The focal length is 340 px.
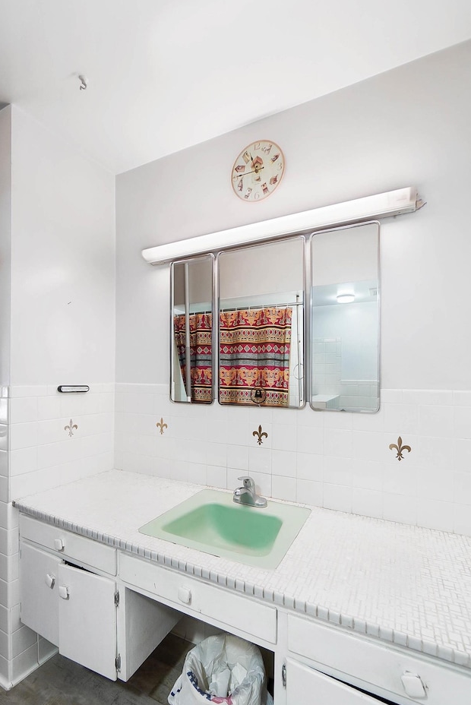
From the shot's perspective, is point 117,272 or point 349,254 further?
point 117,272

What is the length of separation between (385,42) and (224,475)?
1868mm

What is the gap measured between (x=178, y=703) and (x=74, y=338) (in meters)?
1.59

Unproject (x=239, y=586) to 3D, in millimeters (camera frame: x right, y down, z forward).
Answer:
(12, 669, 970)

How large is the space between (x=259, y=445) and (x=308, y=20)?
1615mm

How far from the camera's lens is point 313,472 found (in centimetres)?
146

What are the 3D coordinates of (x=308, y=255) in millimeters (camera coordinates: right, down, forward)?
(324, -426, 1514)

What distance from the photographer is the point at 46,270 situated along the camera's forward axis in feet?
5.57

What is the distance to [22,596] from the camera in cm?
150

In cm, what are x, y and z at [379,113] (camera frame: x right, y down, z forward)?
(58, -96, 139)

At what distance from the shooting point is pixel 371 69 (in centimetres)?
136

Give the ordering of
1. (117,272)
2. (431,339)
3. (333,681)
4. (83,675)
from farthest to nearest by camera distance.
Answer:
(117,272), (83,675), (431,339), (333,681)

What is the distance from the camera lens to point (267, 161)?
63.6 inches

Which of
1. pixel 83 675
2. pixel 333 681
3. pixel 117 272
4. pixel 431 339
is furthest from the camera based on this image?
pixel 117 272

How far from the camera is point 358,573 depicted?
983 mm

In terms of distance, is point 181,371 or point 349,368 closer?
point 349,368

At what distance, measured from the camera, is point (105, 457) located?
6.53 feet

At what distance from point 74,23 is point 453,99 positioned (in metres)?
1.37

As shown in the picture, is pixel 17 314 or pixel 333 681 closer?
pixel 333 681

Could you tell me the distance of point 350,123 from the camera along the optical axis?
144cm

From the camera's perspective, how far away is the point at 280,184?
159 centimetres

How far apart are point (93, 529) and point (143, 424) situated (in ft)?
2.34

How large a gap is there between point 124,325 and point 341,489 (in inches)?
57.8
